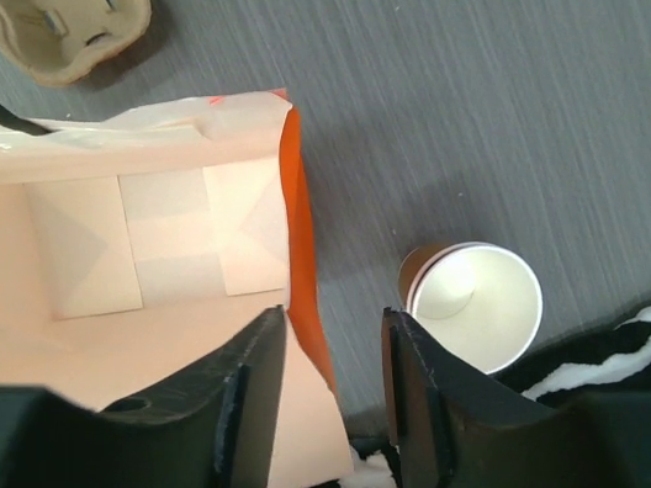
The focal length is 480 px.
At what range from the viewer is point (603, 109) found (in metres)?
0.404

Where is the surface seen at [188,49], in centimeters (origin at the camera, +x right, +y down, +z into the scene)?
(-10.3, -14.6, 37.2)

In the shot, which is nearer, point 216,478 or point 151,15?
point 216,478

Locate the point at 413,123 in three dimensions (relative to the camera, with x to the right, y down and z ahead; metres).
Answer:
(0.072, -0.097, 0.393)

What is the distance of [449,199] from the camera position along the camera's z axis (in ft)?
1.328

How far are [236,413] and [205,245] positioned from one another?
0.324 meters

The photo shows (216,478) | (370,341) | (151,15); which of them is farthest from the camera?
(370,341)

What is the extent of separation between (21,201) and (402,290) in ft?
0.977

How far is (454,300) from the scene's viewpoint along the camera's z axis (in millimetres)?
398

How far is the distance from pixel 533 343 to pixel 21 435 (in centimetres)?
45.4

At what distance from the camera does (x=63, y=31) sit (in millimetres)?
362

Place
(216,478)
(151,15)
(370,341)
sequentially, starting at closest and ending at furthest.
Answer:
(216,478) → (151,15) → (370,341)

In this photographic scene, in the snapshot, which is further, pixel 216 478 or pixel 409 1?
pixel 409 1

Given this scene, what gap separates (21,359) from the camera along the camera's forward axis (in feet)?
1.235

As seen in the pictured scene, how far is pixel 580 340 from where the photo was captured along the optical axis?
16.40 inches

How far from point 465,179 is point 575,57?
13.5 centimetres

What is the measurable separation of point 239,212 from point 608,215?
32.1cm

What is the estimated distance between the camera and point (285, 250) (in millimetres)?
400

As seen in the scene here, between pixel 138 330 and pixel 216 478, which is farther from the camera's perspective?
pixel 138 330

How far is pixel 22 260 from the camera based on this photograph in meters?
0.372

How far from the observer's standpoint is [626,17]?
0.394m

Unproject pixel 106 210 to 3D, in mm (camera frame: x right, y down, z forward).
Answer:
(-171, -26, 384)

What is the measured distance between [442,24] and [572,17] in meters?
0.110
